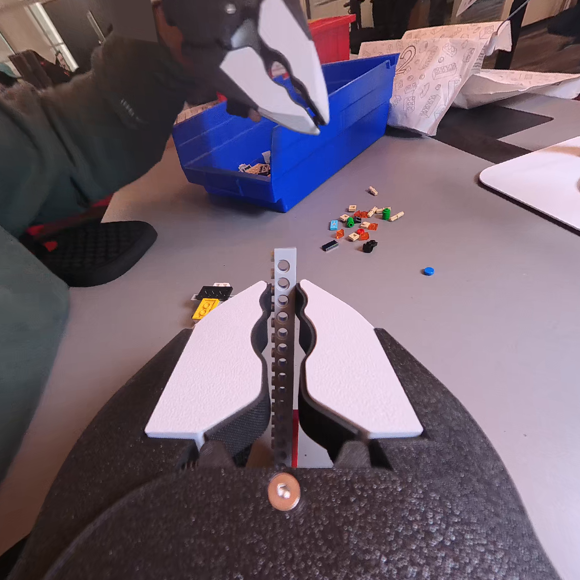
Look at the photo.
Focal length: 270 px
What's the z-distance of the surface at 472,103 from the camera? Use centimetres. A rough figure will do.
Roughly 46cm.

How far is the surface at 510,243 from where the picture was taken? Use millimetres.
Roughly 246mm.

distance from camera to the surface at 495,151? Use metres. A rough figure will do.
Roughly 0.36m.

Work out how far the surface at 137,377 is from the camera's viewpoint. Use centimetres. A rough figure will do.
Roughly 8cm.

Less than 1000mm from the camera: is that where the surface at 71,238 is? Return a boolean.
True

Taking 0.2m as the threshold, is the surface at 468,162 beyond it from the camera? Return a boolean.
True

